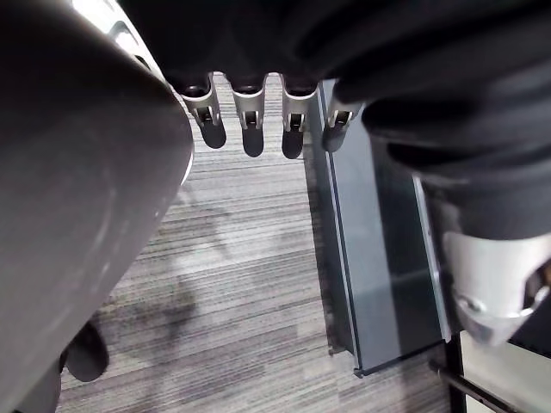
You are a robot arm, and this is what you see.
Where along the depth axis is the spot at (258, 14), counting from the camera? 63 millimeters
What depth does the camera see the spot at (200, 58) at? 79 millimeters
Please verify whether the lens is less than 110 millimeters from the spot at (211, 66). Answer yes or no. yes
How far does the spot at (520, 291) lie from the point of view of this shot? 86 millimeters
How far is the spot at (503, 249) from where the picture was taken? 78 millimeters
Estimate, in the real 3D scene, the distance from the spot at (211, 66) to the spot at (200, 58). 4 millimeters
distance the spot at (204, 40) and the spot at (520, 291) 124 millimeters
